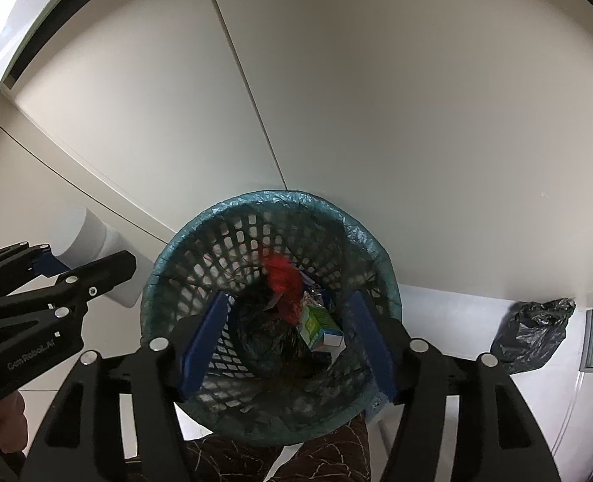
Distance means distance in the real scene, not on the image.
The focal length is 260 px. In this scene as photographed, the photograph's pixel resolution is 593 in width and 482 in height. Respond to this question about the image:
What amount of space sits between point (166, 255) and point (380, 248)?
242 millimetres

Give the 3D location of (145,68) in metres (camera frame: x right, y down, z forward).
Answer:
(-0.117, -0.133, 0.140)

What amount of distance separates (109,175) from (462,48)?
546mm

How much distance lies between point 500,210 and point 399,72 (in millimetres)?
182

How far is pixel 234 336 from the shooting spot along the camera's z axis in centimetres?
43.7

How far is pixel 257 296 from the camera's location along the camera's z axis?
465mm

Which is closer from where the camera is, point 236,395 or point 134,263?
point 134,263

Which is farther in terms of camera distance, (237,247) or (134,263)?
(237,247)

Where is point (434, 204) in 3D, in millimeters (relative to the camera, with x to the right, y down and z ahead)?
(140, -35, 231)

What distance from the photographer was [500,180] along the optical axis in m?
0.158

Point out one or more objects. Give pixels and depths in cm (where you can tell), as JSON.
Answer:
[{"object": "black plastic bag", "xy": [531, 334]}, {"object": "red mesh net", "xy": [283, 280]}, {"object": "jar", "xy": [86, 238], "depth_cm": 10.5}]

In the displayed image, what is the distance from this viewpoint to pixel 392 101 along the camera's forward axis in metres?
0.133

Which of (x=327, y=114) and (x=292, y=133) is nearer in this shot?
(x=327, y=114)

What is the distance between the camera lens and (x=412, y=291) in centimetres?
69.0

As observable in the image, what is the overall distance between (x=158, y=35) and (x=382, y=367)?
0.217 metres

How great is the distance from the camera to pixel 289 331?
0.449 m

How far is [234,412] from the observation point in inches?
8.94

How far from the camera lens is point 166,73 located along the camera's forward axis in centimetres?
14.6
